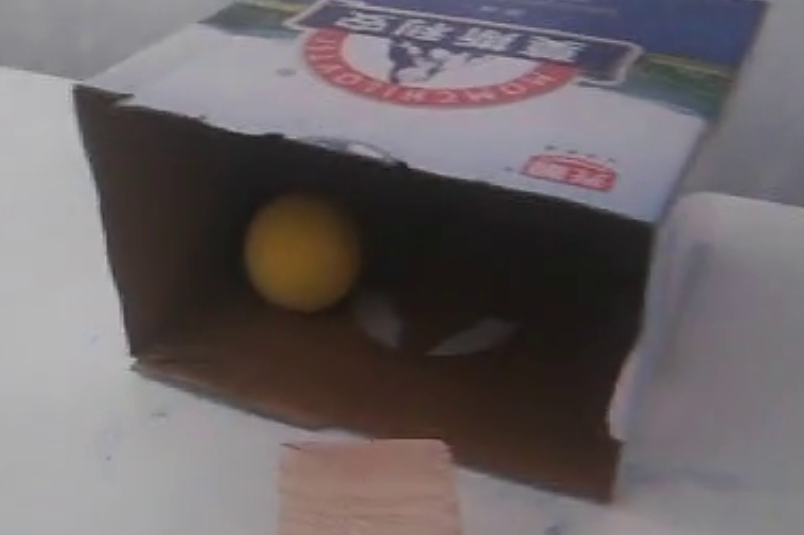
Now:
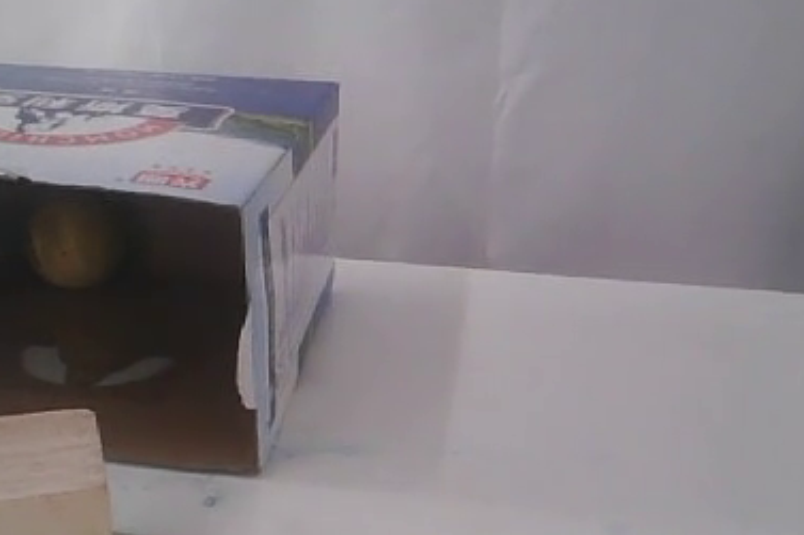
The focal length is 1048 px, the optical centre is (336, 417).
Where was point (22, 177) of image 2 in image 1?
[399, 163]
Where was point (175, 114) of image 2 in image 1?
[570, 54]
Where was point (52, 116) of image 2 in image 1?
[428, 54]
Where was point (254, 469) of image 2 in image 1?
[605, 498]
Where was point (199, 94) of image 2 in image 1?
[597, 20]
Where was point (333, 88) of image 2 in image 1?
[761, 9]
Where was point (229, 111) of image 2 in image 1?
[635, 51]
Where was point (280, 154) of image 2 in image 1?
[699, 130]
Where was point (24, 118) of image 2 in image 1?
[397, 58]
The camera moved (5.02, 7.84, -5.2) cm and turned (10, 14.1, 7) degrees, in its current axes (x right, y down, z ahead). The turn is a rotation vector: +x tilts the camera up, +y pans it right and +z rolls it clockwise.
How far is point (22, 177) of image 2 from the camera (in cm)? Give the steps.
Match in image 1: (399, 163)
Lens distortion: small
With the camera's turn undone = (399, 163) rotated by (-10, -14.1, -7) degrees = (120, 358)
Parallax in y = 358 − 177 = 181 px
Pixels from centre = 358 − 417 = -59 px
Depth = (focal length × move down − pixels from centre × move ahead) / parallax = (1048 × 7.84 − (-59) × (-5.2)) / 181 = (8216.32 − 306.8) / 181 = 7909.52 / 181 = 43.7 cm
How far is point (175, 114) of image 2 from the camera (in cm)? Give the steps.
Match in image 1: (570, 54)
Lens distortion: small
With the camera's turn undone = (570, 54) rotated by (-10, -14.1, -7) degrees = (272, 246)
Parallax in y = 246 − 114 = 132 px
Pixels from centre = 246 − 417 = -171 px
Depth = (focal length × move down − pixels from centre × move ahead) / parallax = (1048 × 7.84 − (-171) × (-5.2)) / 132 = (8216.32 − 889.2) / 132 = 7327.12 / 132 = 55.5 cm
